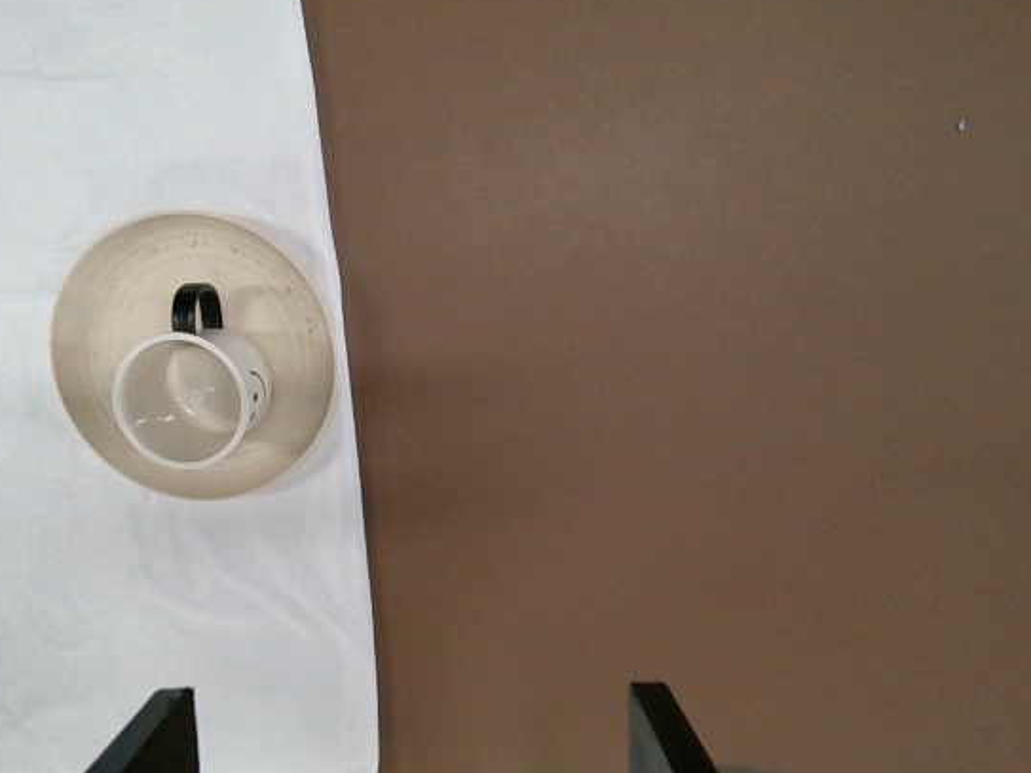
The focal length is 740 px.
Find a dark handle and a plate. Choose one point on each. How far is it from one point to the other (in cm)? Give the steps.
Dark handle: at (194, 295), depth ~ 52.1 cm
Plate: at (118, 293), depth ~ 57.5 cm
Offset in the image plane ~ 8.1 cm
Depth offset = 57.5 - 52.1 = 5.4 cm
Distance = sqrt(offset in the image plane**2 + depth offset**2) = sqrt(8.1**2 + 5.4**2) = 9.7 cm
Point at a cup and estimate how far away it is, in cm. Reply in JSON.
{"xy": [188, 388], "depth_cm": 59.3}
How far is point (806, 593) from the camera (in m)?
0.628
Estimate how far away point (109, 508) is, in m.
0.623
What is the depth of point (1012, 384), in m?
0.583
